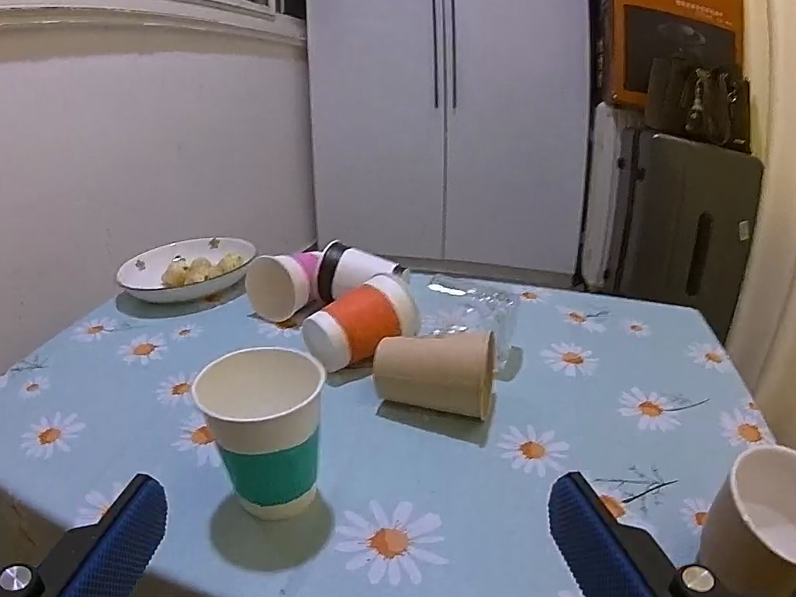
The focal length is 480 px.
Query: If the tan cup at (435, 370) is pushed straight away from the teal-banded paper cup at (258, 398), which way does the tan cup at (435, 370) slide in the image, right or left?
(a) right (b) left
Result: a
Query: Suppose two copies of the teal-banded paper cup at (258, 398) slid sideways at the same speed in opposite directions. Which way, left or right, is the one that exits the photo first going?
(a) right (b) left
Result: b
